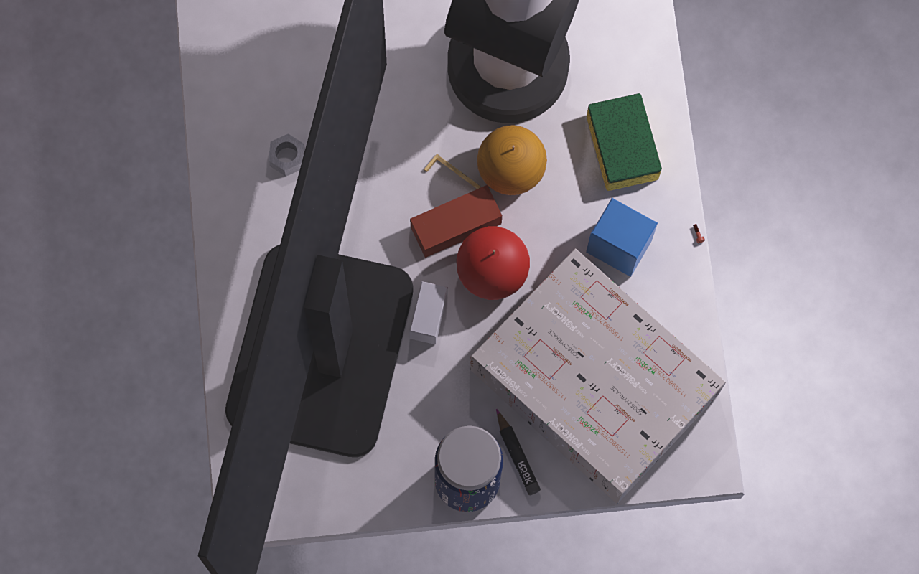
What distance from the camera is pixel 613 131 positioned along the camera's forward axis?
2.32m

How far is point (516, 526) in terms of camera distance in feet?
10.27

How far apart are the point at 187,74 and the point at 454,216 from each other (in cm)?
35.6

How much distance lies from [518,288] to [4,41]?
1.40 metres

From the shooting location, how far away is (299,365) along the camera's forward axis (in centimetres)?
208.6

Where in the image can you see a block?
[621, 237]

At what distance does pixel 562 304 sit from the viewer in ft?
7.32

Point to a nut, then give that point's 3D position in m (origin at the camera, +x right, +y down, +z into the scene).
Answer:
(283, 144), at (-0.198, -0.161, 2.332)

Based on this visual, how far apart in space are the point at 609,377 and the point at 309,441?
1.092 feet

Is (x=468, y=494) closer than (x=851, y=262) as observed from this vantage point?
Yes

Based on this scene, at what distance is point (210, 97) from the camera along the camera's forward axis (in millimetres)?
2360

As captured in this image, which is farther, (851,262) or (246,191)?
(851,262)

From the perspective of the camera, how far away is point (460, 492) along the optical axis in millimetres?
2122

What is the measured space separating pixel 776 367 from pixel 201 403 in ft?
2.93

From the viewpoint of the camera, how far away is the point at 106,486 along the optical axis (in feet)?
10.30

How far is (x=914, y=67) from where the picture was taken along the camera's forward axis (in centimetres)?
334.5

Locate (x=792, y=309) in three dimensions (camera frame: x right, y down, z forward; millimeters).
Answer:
(522, 35, 3231)

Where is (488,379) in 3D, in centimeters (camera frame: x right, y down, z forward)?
(3.2, 10.1, 224.1)

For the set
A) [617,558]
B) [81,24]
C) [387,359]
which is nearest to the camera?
[387,359]
